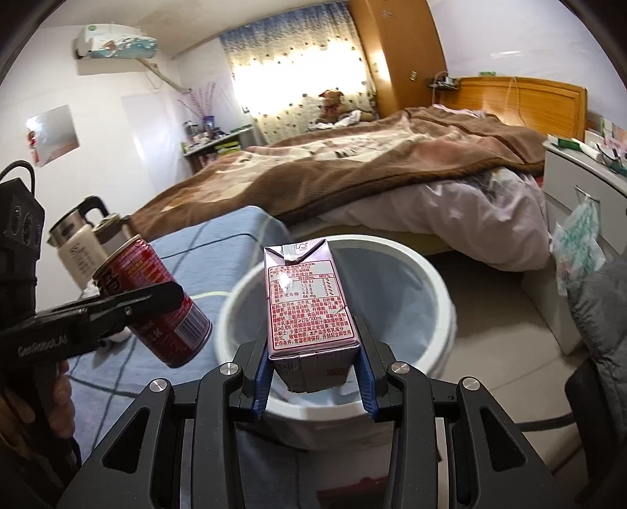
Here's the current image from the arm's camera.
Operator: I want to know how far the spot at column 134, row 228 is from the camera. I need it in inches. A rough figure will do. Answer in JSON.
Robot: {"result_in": 18}
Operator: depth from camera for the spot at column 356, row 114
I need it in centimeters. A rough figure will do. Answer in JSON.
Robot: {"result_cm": 208}
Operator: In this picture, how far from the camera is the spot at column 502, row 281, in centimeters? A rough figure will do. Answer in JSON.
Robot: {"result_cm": 75}
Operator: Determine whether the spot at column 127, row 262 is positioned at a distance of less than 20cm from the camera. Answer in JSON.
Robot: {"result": true}
